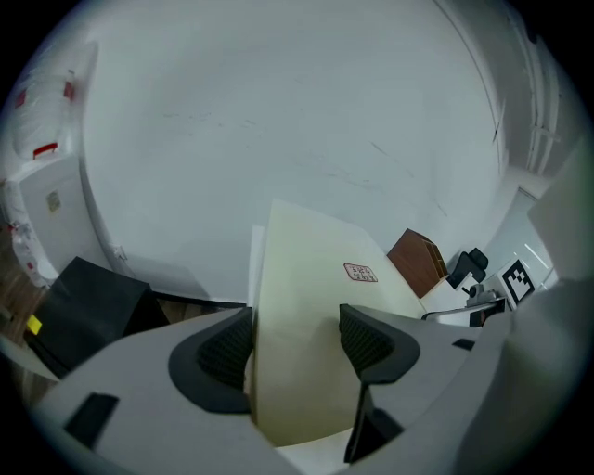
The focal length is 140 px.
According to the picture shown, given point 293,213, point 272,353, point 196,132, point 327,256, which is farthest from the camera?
point 196,132

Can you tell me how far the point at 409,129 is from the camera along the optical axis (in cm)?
38.4

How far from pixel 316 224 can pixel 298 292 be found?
0.107 m

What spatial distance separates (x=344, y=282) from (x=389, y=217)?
0.682 meters

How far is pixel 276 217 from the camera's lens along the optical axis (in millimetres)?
165

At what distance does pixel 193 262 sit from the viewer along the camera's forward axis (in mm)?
546

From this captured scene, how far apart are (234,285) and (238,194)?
0.488 meters

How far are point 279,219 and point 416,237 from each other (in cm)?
38.0

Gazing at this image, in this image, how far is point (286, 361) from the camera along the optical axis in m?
0.069

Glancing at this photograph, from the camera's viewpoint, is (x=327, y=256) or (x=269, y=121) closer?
(x=327, y=256)

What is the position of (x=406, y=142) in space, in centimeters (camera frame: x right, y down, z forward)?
(44.6, -38.9, 41.8)

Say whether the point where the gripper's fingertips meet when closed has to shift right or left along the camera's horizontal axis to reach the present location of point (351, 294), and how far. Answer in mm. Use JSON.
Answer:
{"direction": "right", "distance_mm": 42}

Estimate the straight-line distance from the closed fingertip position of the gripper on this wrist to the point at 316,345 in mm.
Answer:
35

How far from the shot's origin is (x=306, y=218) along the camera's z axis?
0.633 ft

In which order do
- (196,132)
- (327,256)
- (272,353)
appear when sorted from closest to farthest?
(272,353) < (327,256) < (196,132)

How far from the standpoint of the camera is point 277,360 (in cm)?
6.8

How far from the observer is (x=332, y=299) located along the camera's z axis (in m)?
0.111

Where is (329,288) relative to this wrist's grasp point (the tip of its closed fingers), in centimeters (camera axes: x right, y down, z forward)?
(2.0, -0.9, 0.7)

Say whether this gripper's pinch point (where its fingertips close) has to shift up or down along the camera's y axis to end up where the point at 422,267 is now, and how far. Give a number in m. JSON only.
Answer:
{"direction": "down", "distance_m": 0.026}

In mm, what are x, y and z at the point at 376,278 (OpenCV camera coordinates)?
(90, 47, 143)

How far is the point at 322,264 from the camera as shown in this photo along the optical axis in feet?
0.433

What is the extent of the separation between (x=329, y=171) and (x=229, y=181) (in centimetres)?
33.5

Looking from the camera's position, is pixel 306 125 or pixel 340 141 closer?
pixel 306 125

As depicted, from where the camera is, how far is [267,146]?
36.9 centimetres

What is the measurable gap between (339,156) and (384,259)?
15.36 inches

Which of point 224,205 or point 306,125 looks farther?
point 224,205

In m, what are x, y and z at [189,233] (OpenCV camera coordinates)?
(-0.417, -0.016, 0.470)
